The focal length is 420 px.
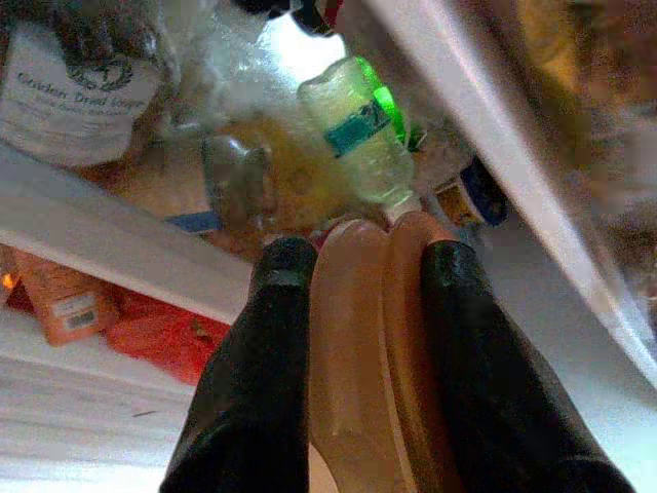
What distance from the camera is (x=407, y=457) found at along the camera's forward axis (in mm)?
65

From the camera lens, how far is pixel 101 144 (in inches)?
9.68

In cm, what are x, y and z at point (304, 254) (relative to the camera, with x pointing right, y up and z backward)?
(-0.6, -0.2, -9.5)

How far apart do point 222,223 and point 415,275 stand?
270mm

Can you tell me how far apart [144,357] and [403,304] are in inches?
11.78

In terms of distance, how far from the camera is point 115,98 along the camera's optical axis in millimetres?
223

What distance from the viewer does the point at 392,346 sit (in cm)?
7.5

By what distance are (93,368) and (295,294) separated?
304 millimetres

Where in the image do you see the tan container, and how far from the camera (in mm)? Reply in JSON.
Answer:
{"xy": [359, 349], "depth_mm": 78}

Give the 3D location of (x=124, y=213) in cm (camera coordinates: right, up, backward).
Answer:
(-8.3, 1.2, -16.6)

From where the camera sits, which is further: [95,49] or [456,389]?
[95,49]

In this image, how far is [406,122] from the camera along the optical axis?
0.328m

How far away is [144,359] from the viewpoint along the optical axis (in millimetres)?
327

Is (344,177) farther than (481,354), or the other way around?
(344,177)

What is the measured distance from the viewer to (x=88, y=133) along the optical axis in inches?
9.11

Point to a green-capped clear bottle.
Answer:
[359,122]

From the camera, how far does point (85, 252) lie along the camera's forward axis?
6.08 inches

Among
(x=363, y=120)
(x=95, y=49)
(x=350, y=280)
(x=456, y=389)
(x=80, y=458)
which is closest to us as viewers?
(x=456, y=389)

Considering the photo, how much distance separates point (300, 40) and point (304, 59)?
0.015 metres
